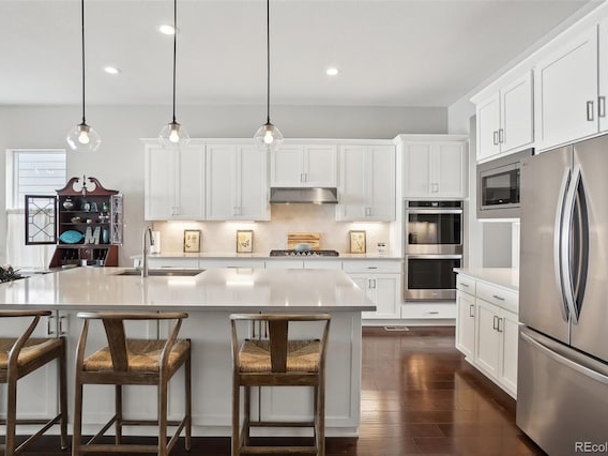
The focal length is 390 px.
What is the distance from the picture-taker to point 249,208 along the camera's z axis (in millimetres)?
5211

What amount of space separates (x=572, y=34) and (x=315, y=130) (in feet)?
11.9

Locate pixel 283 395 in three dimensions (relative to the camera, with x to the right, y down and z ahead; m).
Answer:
(-0.13, 1.01, 2.34)

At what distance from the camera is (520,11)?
3.05 m

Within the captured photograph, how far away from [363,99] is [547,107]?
9.81 feet

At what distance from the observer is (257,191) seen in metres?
5.21

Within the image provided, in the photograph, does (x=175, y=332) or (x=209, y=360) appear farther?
(x=209, y=360)

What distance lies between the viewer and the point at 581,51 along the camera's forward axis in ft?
7.03

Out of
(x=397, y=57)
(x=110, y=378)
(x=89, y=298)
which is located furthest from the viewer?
(x=397, y=57)

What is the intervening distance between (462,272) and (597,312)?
6.43ft

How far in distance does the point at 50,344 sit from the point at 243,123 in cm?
403

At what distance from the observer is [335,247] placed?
18.5ft

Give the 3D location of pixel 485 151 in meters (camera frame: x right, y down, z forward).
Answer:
(1.54, -0.65, 3.31)

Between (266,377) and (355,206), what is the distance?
11.9ft

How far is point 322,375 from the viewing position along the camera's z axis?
1912 mm

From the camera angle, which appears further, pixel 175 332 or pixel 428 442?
pixel 428 442

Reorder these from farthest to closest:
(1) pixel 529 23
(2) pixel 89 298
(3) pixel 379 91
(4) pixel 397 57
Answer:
(3) pixel 379 91 > (4) pixel 397 57 > (1) pixel 529 23 > (2) pixel 89 298

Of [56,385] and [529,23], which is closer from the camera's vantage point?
[56,385]

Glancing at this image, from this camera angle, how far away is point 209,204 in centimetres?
521

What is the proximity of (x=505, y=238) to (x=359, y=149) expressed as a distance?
2143mm

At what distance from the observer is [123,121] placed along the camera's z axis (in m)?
5.51

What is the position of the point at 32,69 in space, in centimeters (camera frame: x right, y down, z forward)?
(-296, -173, 422)

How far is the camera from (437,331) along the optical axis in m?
4.90
